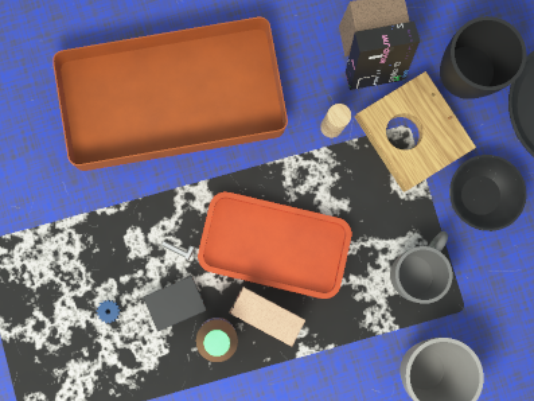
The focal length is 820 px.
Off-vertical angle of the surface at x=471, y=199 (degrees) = 89
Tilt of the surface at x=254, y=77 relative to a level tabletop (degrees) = 0
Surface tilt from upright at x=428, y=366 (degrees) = 90
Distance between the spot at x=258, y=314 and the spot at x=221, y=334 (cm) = 8.4
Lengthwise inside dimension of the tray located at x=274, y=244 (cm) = 17.7
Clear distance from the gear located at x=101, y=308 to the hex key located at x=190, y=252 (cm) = 9.6
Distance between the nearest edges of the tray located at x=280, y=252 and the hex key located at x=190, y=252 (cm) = 0.6
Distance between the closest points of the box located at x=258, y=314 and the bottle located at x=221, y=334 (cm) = 1.1
